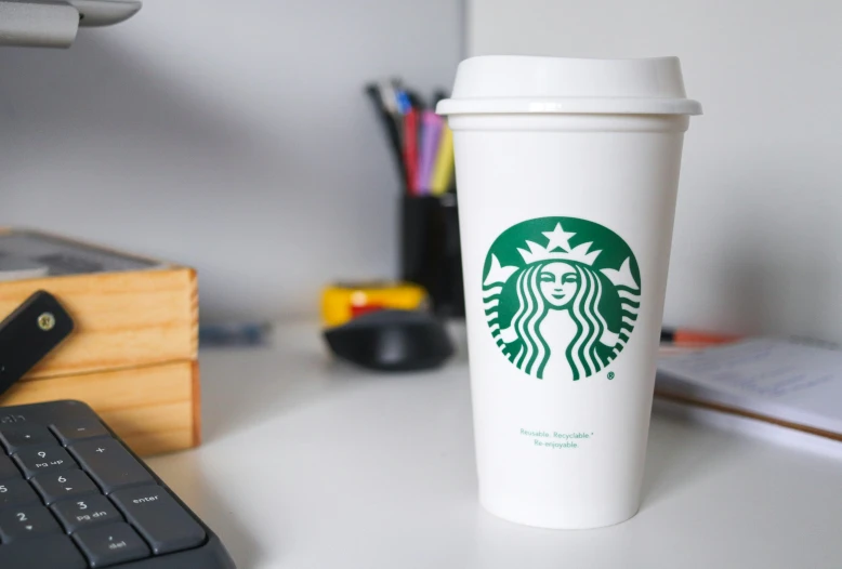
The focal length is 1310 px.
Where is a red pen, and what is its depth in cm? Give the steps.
Location: (410, 149)
Opposite edges: (410, 108), (411, 195)
Size in the image = sqrt((411 - 410)**2 + (195 - 108)**2) = 87 px
Real size ~ 5.8 cm
Depth = focal length * real size / size in the image = 1310 * 5.8 / 87 = 87.3 cm
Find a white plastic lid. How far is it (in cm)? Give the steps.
Location: (568, 85)
Opposite edges: (454, 85), (700, 105)
Size in the image = sqrt((700 - 454)**2 + (105 - 85)**2) = 247 px
Real size ~ 9.1 cm
Depth = focal length * real size / size in the image = 1310 * 9.1 / 247 = 48.3 cm
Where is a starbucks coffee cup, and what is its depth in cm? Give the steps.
Location: (564, 274)
Opposite edges: (557, 527), (570, 60)
Size in the image = sqrt((570 - 557)**2 + (527 - 60)**2) = 467 px
Real size ~ 17.8 cm
Depth = focal length * real size / size in the image = 1310 * 17.8 / 467 = 49.9 cm
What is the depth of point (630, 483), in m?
0.52
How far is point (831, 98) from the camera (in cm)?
67.4
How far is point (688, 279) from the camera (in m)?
0.76
